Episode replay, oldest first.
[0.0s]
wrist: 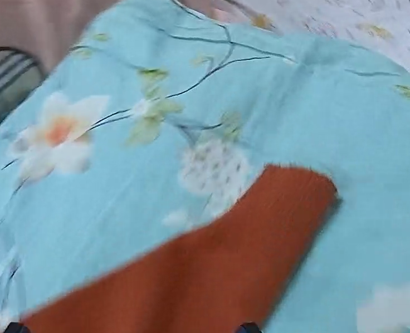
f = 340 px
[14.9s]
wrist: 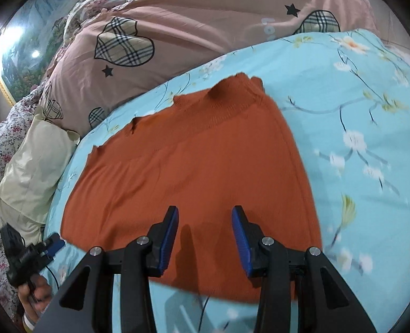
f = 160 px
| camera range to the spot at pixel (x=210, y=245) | 12.2 centimeters |
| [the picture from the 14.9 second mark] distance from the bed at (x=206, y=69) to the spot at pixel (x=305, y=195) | 36.9 centimeters |
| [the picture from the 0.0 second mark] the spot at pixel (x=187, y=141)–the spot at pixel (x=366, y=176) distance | 11.6 centimeters |
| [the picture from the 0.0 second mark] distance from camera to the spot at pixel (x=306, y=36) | 26.5 centimeters |
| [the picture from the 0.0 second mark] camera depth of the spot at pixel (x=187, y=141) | 22.8 centimeters |
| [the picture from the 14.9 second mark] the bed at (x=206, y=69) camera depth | 35.6 centimeters |
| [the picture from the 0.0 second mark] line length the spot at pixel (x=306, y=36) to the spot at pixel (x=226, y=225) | 18.5 centimeters |
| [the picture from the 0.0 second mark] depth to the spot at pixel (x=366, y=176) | 16.8 centimeters |
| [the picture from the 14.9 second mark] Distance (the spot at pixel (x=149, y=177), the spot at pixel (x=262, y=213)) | 16.6 centimeters |
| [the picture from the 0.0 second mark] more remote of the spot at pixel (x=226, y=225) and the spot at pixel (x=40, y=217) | the spot at pixel (x=40, y=217) |
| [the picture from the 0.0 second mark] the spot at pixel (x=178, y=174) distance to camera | 21.5 centimeters |
